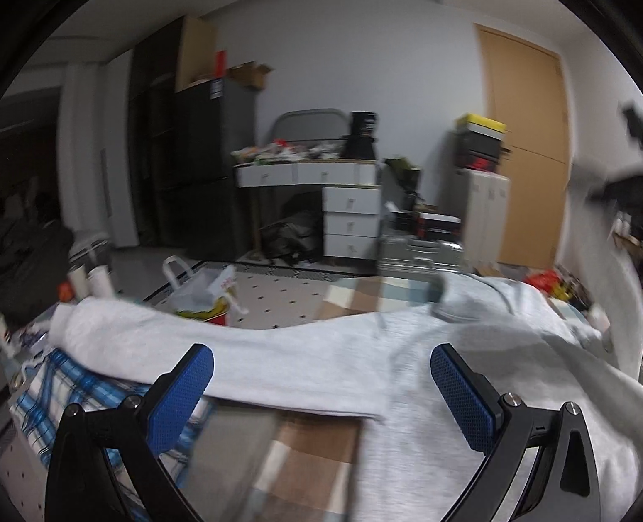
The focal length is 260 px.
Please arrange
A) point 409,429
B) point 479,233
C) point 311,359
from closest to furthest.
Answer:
point 409,429
point 311,359
point 479,233

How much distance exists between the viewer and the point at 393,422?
22.8 cm

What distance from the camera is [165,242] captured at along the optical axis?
1.972 m

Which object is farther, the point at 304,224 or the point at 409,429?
the point at 304,224

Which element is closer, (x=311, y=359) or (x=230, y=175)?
(x=311, y=359)

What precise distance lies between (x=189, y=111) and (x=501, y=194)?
2097mm

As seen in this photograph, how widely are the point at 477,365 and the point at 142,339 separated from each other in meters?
0.422

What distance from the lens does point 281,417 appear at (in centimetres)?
25.2

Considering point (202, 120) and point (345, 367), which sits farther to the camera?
point (202, 120)

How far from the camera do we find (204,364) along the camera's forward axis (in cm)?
9.4

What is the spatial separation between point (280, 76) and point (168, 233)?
1.594 metres

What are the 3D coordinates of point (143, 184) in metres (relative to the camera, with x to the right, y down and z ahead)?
(-1.616, -0.726, 1.863)

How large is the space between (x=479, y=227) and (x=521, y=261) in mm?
974

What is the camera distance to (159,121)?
1.536 metres

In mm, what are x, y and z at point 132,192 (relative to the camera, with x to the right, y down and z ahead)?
(-1827, -697, 1929)

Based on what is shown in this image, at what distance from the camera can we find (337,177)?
1.449 m

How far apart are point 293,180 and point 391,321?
127.3cm

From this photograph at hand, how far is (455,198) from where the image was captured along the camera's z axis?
59.80 inches

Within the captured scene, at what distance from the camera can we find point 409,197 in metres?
1.658

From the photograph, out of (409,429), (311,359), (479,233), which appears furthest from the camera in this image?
(479,233)

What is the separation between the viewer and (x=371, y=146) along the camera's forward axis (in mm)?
1416

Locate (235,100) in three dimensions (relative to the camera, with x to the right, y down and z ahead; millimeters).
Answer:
(-602, -1138, 1479)

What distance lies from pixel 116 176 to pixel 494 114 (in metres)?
3.456
